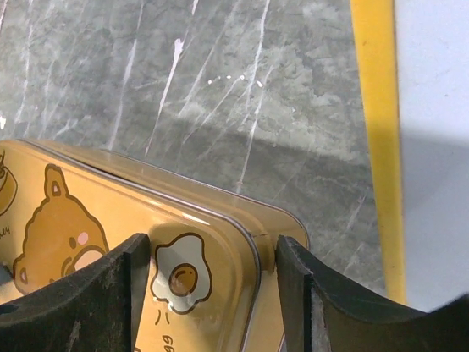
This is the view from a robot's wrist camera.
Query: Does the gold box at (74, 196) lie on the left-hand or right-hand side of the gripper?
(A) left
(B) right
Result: (A)
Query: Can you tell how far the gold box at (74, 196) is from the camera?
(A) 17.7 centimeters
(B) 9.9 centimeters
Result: (A)
